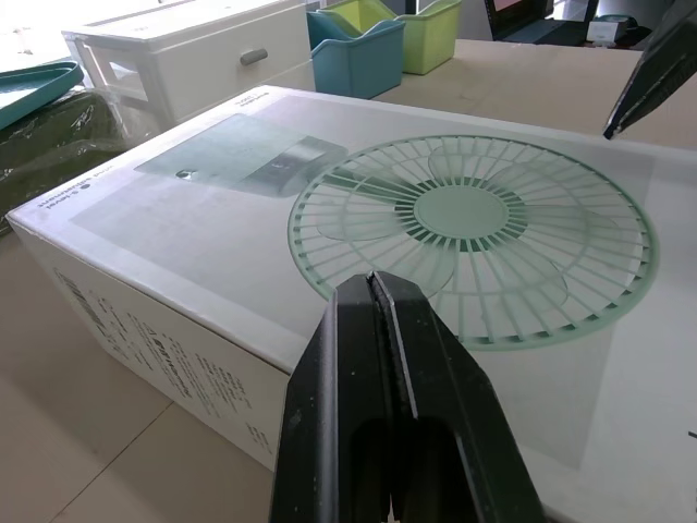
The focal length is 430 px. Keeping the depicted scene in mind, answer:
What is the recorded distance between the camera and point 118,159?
0.19 m

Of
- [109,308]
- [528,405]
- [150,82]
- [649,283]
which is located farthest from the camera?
[150,82]

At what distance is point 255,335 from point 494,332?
2.28 inches

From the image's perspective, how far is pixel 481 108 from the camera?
40.8 cm

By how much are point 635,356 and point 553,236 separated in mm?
43

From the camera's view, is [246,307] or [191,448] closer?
[246,307]

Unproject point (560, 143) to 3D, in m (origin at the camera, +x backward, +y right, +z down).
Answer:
(-0.167, 0.083, -0.045)

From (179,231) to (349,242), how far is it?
5.8cm

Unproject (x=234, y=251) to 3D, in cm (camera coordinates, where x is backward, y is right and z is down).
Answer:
(-13.1, -3.5, -0.2)

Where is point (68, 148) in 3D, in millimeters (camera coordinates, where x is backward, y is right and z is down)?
(-302, -200, -78)

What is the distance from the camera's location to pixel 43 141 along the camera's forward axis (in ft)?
0.96

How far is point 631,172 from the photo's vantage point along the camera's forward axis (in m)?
0.15

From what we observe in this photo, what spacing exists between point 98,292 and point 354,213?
9.2 cm

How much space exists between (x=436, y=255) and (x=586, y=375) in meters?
0.05

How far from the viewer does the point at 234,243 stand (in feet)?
0.44

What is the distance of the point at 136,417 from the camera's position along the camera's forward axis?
18.1 centimetres

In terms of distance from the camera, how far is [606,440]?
0.263 feet

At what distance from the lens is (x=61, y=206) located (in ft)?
0.53

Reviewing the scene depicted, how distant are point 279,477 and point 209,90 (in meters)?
0.33

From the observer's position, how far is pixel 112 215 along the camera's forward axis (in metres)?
0.15

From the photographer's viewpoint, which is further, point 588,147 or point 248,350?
point 588,147

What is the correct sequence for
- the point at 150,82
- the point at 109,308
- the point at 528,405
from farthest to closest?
1. the point at 150,82
2. the point at 109,308
3. the point at 528,405

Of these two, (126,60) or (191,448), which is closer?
(191,448)
